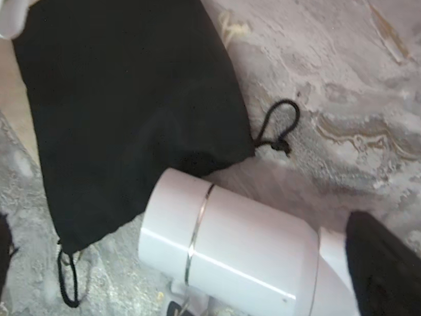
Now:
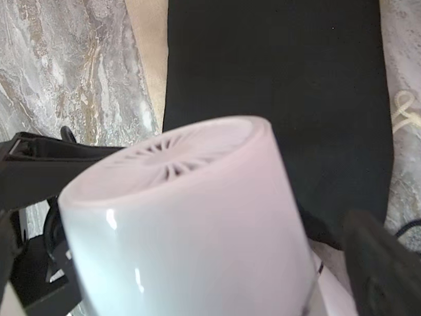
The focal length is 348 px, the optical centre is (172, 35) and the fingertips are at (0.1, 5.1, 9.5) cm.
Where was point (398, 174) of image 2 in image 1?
[244, 78]
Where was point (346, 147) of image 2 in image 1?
[199, 79]
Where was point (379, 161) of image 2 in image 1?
[226, 78]
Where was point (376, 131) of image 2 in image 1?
[214, 57]
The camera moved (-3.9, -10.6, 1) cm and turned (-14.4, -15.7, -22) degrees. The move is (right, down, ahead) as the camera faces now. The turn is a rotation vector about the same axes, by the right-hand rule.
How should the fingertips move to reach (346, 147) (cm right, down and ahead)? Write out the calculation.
Same point in image 1: (199, 79)
Lens distortion: small
With the camera's turn undone = (199, 79) rotated by (14.4, 15.7, 22) degrees = (295, 19)
Disparity in y = 19 − 147 = -128 px
Pixels from centre = 19 − 35 = -16 px
Depth = (focal length × move down − pixels from centre × move ahead) / disparity = (348 × (-10.6) − (-16) × 1) / (-128) = (-3688.8 − (-16)) / (-128) = -3672.8 / (-128) = 28.7 cm
Right of the camera ≈ 14.4 cm
Down from the camera ≈ 8.6 cm
From the fingertips = (right, down, depth) − fingertips = (14.4, 8.6, 28.7) − (0.1, 5.1, 9.5) = (14.3, 3.5, 19.2) cm
Between the fingers? no
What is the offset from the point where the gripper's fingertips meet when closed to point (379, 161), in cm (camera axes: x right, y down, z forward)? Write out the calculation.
Same point in image 1: (226, 78)
Lens distortion: small
With the camera's turn undone = (226, 78) rotated by (14.4, 15.7, 22) degrees = (323, 29)
Disparity in y = 29 − 161 = -132 px
Pixels from centre = 29 − 35 = -6 px
Depth = (focal length × move down − pixels from centre × move ahead) / disparity = (348 × (-10.6) − (-6) × 1) / (-132) = (-3688.8 − (-6)) / (-132) = -3682.8 / (-132) = 27.9 cm
Right of the camera ≈ 16.7 cm
Down from the camera ≈ 9.5 cm
From the fingertips = (right, down, depth) − fingertips = (16.7, 9.5, 27.9) − (0.1, 5.1, 9.5) = (16.6, 4.4, 18.4) cm
Between the fingers? no
